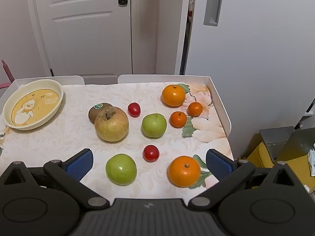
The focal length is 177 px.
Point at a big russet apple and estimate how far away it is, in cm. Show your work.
Location: (112, 123)
Opposite edges: (100, 137), (124, 112)
Apparent size = sqrt((124 - 100)^2 + (137 - 112)^2) = 35 px
Real size: about 7.0 cm
Distance = focal length * real size / apparent size = 177 * 7.0 / 35 = 35.4 cm
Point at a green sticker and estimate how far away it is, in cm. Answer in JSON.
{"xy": [97, 106], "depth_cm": 39.7}
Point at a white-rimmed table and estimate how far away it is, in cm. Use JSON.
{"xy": [222, 107], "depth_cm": 41.0}
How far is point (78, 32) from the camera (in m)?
1.203
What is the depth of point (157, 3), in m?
1.079
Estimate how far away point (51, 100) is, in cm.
45.2
